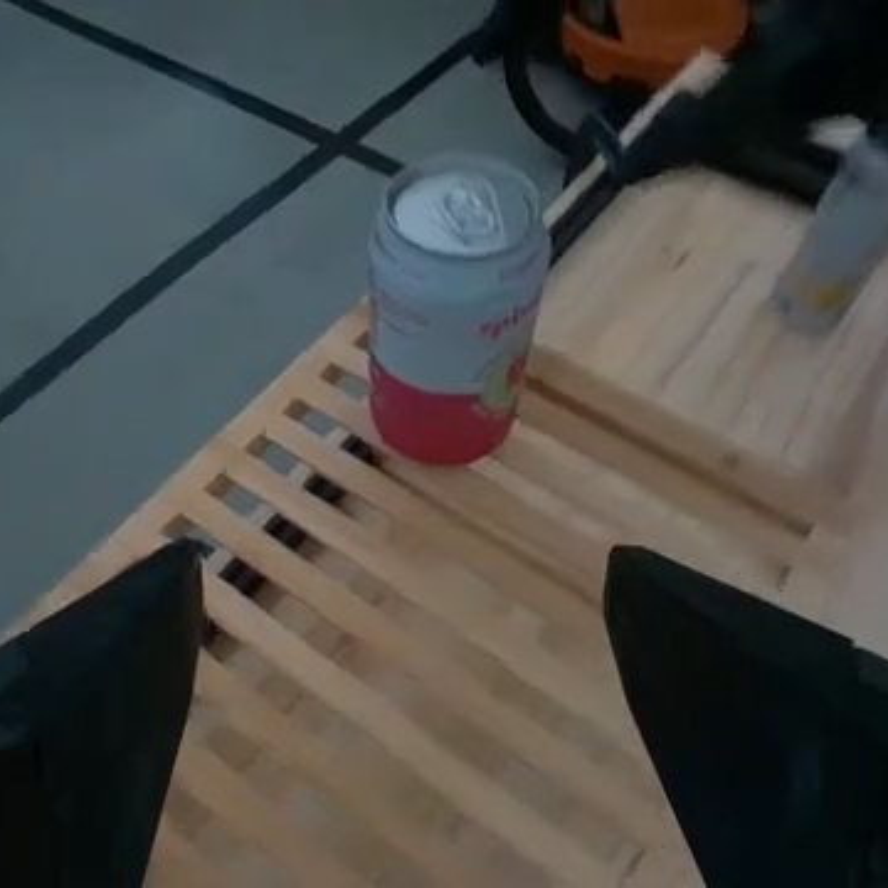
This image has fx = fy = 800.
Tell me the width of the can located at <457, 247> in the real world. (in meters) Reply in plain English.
Looks like 0.060 m.
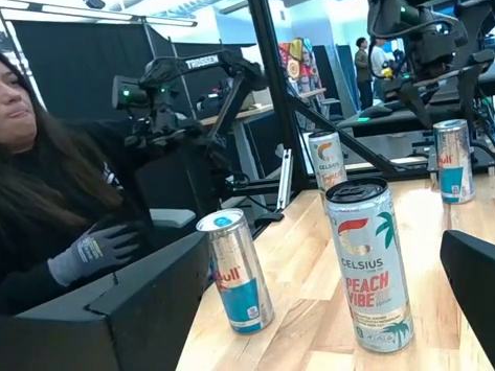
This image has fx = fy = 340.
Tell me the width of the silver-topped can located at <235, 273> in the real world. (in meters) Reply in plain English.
Looks like 0.052 m.
